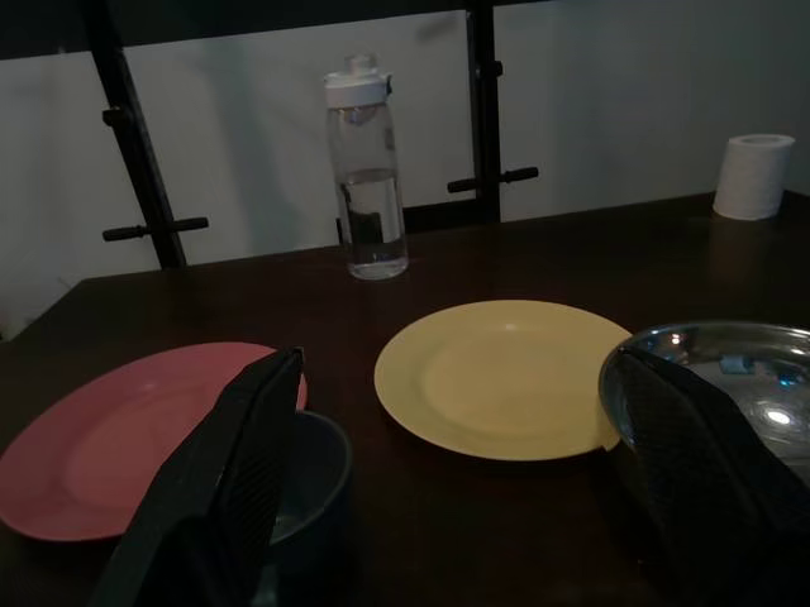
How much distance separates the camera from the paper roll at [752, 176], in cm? 62.7
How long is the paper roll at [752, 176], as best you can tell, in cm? 10.7
